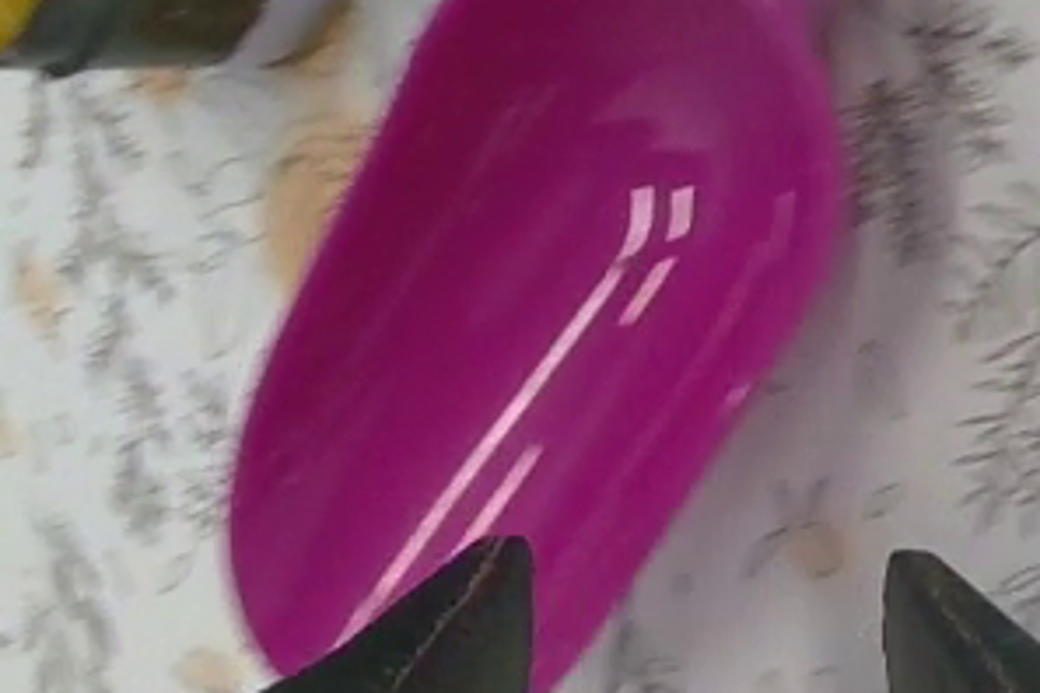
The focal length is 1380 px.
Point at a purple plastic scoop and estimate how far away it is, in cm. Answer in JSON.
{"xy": [586, 229], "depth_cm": 18.9}
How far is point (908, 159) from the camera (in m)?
0.188
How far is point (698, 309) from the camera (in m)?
0.182
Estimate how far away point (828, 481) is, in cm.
20.6
